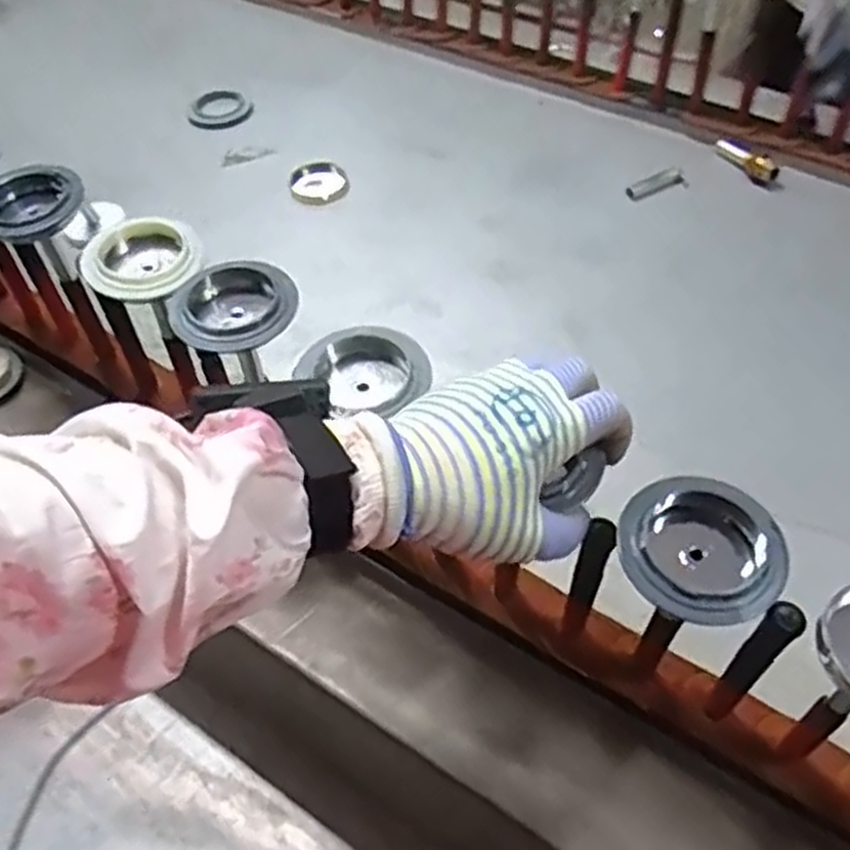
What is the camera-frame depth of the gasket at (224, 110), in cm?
102.4
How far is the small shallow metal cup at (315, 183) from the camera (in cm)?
91.5
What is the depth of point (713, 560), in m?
0.395
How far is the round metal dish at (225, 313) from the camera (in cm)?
52.6
